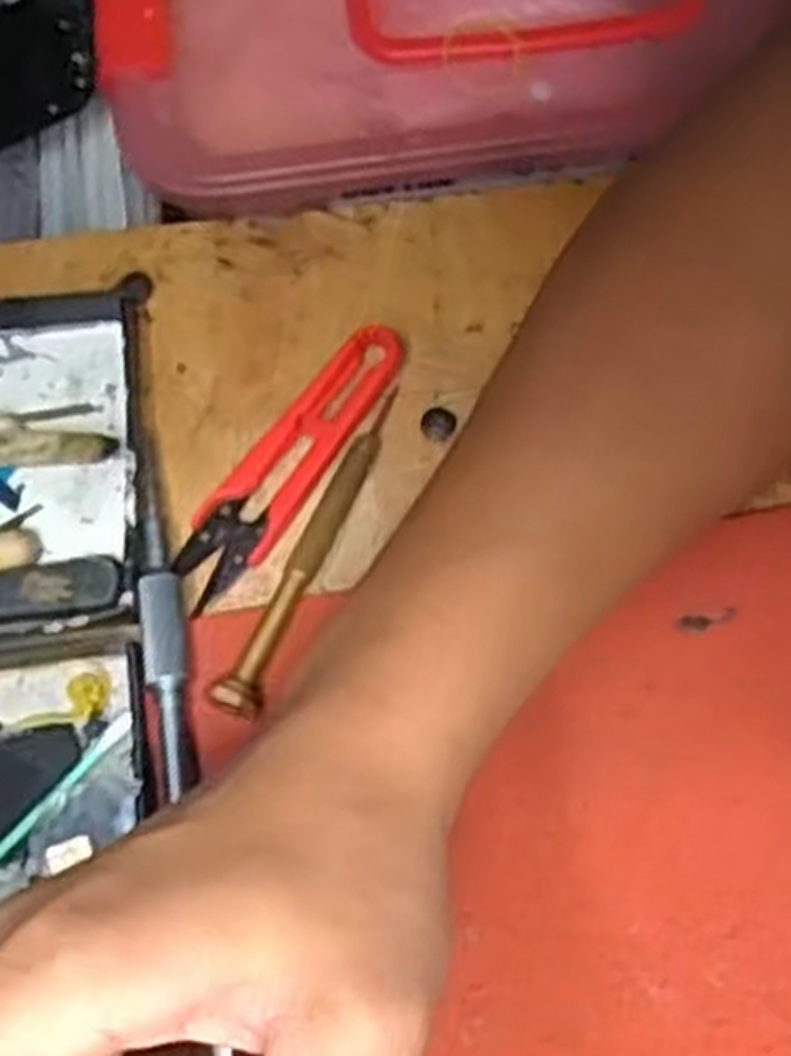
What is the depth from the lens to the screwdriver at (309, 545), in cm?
37.5
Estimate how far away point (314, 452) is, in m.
0.38
